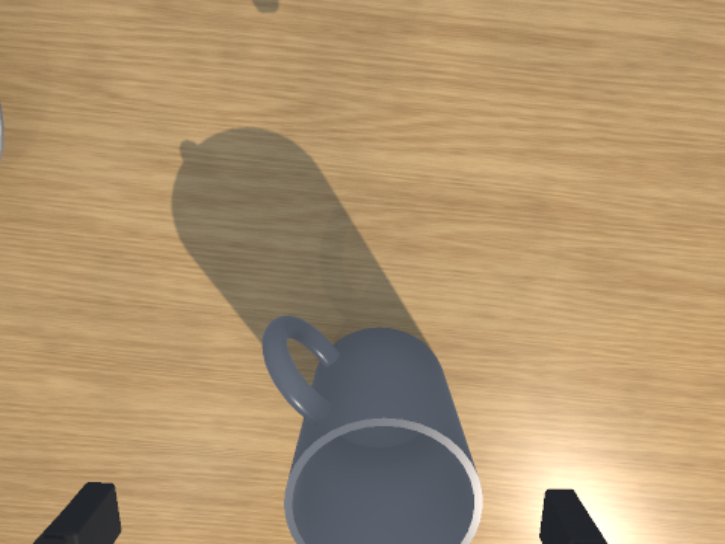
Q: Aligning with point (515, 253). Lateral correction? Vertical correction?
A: 83 millimeters to the right and 37 millimeters up should do it.
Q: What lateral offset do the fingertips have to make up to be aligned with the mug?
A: For the mug: 11 millimeters to the right.
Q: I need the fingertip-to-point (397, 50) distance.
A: I estimate 188 millimeters.
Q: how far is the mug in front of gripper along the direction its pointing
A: 112 millimeters along the approach axis.
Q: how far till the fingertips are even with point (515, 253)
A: About 132 millimeters.
